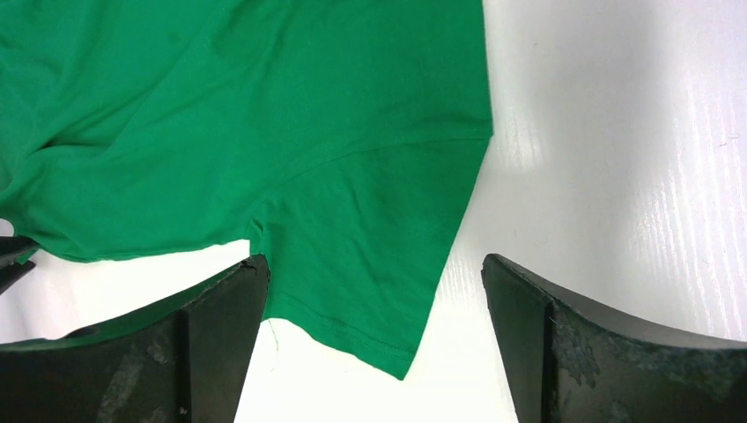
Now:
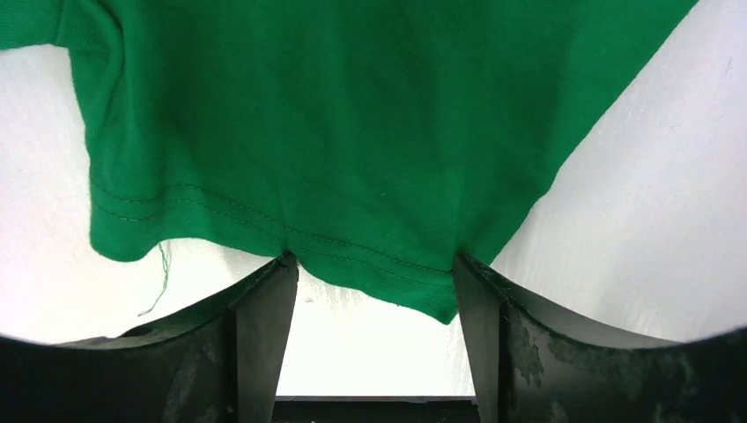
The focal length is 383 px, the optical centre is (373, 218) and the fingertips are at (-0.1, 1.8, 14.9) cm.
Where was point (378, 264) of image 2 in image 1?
[360, 338]
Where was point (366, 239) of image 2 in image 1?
[354, 322]
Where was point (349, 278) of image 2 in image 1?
[347, 346]
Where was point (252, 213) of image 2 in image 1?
[305, 306]
